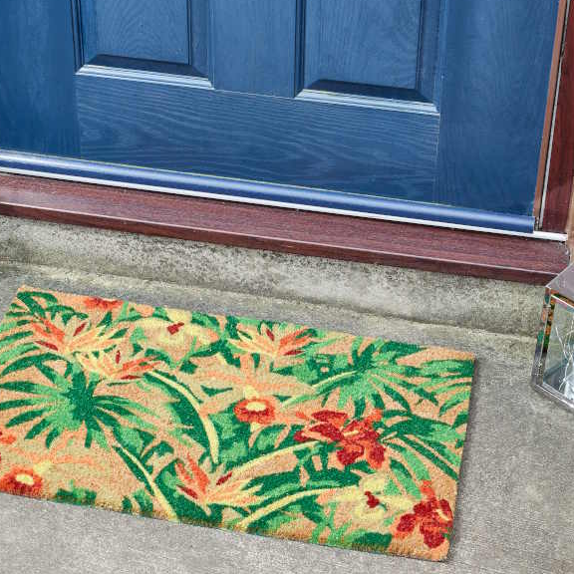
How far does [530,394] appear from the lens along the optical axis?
2224 millimetres

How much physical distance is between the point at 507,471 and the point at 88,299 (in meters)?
0.90

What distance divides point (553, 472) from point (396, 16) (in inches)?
33.9

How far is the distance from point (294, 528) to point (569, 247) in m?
0.80

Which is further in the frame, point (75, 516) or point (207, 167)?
point (207, 167)

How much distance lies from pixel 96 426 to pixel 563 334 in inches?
33.4

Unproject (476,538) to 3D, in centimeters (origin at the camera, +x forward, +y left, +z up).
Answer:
(195, -31, -40)

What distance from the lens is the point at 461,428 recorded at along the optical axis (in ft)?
7.00

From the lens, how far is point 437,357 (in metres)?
2.29

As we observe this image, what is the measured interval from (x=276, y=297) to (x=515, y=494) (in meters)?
0.67

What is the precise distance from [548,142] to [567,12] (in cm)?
25

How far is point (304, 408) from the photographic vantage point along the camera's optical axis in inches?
85.4

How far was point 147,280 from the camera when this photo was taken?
2493mm

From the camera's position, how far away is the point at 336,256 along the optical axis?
2353 mm

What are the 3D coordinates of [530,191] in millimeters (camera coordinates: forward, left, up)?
(2310, -468, 183)

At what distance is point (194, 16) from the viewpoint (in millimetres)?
2285

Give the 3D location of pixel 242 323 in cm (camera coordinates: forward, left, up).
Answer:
(237, 9, -7)

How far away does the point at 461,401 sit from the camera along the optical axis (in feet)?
7.18

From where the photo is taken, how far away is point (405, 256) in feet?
7.58

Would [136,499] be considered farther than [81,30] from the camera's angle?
No
